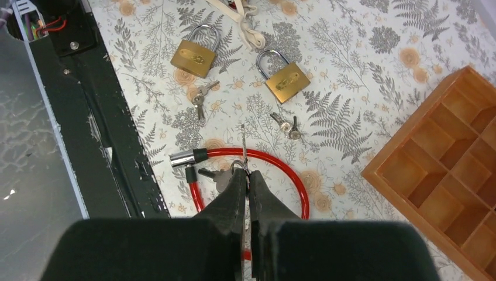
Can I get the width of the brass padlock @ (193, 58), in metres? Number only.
0.066
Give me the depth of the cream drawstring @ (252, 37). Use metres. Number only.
0.469
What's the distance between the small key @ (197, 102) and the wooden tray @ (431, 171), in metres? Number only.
0.424
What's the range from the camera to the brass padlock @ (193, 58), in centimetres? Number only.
44.6
